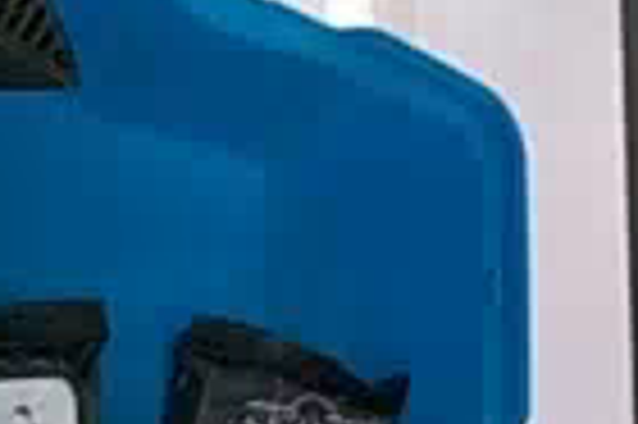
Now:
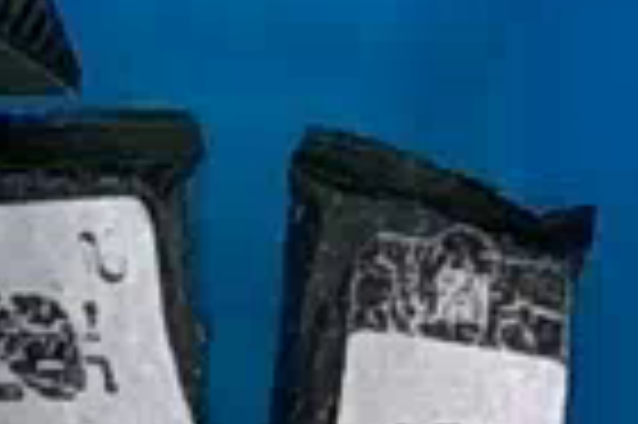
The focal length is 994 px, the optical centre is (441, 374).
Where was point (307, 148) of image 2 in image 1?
[193, 330]
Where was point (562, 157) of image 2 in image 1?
[385, 331]
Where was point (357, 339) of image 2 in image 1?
out of view
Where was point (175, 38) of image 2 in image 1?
[77, 228]
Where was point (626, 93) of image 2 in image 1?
[438, 289]
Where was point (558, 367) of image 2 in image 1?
out of view
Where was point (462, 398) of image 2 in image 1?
out of view
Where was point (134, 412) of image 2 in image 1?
out of view
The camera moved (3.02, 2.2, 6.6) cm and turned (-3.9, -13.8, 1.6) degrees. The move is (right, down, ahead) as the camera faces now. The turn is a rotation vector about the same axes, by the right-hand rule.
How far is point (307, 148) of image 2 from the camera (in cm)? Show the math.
In image 1: (193, 330)
Lens distortion: small
Without the rotation = (193, 330) rotated by (3.9, 13.8, -1.6) degrees = (435, 267)
Parallax in x = 435 - 307 = 128 px
Pixels from centre = 435 - 441 = -6 px
Depth = (focal length × move right - pixels from centre × move ahead) / parallax = (994 × 3.02 - (-6) × 6.6) / 128 = (3001.88 - (-39.6)) / 128 = 3041.48 / 128 = 23.8 cm
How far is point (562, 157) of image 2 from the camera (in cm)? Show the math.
In image 1: (385, 331)
Lens distortion: small
Without the rotation = (385, 331) rotated by (3.9, 13.8, -1.6) degrees = (625, 260)
Parallax in y = 260 - 157 = 103 px
Pixels from centre = 260 - 374 = -114 px
Depth = (focal length × move down - pixels from centre × move ahead) / parallax = (994 × 2.2 - (-114) × 6.6) / 103 = (2186.8 - (-752.4)) / 103 = 2939.2 / 103 = 28.5 cm
